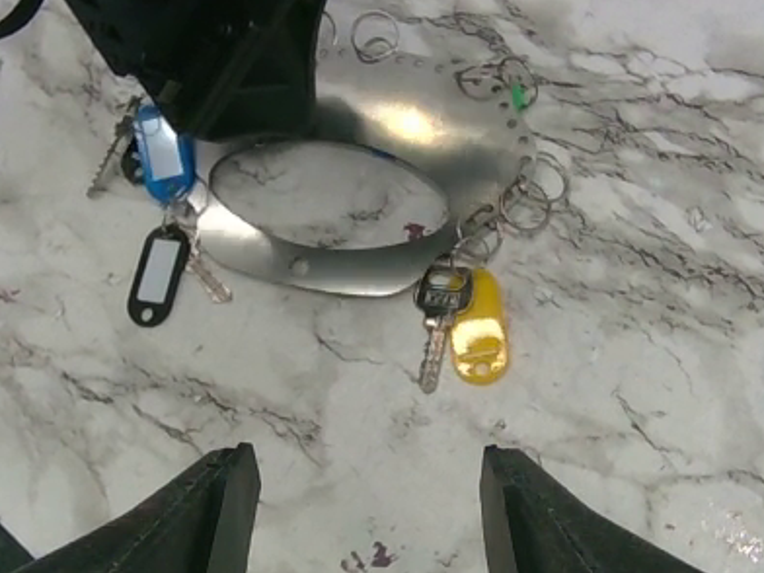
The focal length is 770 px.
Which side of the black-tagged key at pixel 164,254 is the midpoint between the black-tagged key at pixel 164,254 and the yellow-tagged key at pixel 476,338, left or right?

right

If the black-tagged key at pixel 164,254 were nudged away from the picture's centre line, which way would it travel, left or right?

left

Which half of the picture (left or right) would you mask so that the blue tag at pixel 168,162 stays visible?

right

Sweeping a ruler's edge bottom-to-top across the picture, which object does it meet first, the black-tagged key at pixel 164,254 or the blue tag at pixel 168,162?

the black-tagged key

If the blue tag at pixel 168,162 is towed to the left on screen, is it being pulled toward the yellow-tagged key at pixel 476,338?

no

